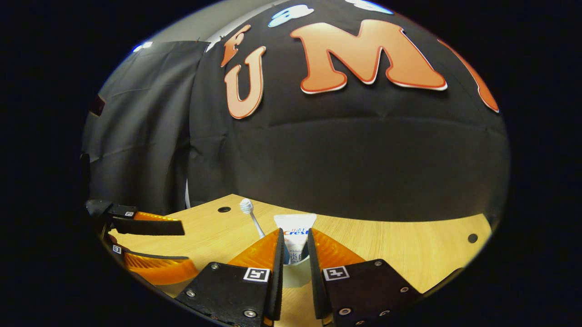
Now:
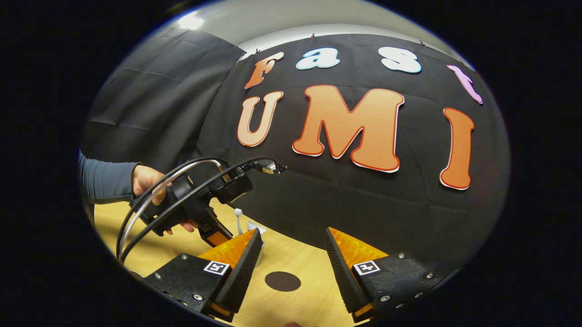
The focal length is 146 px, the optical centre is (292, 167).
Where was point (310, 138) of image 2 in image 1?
[322, 70]
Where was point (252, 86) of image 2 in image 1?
[228, 61]
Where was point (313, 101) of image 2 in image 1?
[306, 39]
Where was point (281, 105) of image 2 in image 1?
[268, 57]
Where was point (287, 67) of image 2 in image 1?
[259, 30]
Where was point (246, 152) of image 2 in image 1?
[246, 125]
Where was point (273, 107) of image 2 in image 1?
[259, 63]
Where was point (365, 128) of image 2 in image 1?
[385, 47]
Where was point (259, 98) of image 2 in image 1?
[240, 65]
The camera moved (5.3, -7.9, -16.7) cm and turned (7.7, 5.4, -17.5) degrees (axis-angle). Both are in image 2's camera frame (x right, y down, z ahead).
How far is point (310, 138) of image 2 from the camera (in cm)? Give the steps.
Same point in image 1: (322, 70)
Lens distortion: too large to triangulate
Depth ≈ 48.5 cm
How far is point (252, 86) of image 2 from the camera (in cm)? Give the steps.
Same point in image 1: (228, 61)
Lens distortion: too large to triangulate
Depth ≈ 72.1 cm
